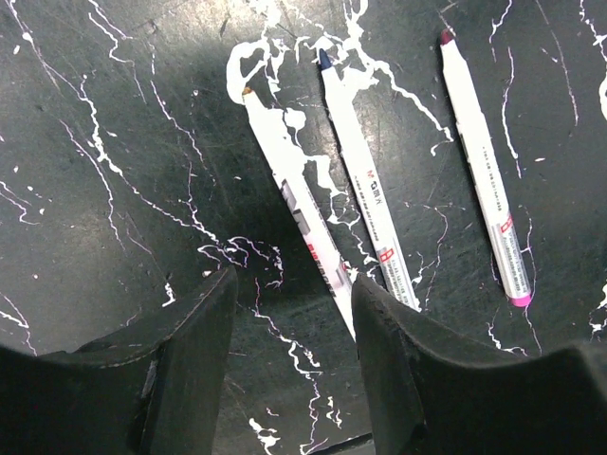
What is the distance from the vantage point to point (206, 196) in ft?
0.47

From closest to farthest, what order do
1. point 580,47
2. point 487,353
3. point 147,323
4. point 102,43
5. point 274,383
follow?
1. point 487,353
2. point 147,323
3. point 102,43
4. point 580,47
5. point 274,383

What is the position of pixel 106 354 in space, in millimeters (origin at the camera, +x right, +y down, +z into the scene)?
(-34, 22, 65)

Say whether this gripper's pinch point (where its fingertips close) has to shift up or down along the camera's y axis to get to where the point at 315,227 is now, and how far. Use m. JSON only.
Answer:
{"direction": "up", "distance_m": 0.020}

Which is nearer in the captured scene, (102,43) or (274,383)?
(102,43)

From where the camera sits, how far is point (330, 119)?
139mm

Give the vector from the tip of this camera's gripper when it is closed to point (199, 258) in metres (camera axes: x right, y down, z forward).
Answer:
(-0.039, -0.007, 0.006)

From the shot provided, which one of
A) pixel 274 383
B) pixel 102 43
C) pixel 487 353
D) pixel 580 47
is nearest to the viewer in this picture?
pixel 487 353

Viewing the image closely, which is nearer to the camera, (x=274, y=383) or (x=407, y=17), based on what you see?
(x=407, y=17)

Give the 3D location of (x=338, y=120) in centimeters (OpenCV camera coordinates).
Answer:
(1.5, -3.9, 13.4)

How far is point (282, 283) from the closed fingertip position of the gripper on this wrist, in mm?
18

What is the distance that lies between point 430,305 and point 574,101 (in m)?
0.11

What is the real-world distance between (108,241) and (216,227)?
0.140ft

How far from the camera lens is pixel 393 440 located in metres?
0.09

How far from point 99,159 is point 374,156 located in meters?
0.10

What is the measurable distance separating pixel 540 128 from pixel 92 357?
17.4 centimetres

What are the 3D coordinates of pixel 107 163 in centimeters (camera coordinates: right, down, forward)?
(-6.9, -2.4, 13.4)

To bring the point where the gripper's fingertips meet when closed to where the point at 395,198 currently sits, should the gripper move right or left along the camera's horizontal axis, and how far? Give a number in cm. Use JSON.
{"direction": "right", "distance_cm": 4.3}

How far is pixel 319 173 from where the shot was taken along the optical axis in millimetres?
147

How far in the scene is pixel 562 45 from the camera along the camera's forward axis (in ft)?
0.46

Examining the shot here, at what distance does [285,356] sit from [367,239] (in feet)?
0.24

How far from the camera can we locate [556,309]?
0.646ft

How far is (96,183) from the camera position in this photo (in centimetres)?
13.7

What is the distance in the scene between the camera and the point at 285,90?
132mm

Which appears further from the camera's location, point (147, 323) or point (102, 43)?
point (102, 43)

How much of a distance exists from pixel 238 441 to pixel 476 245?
164 mm

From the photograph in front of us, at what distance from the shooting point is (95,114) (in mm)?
127
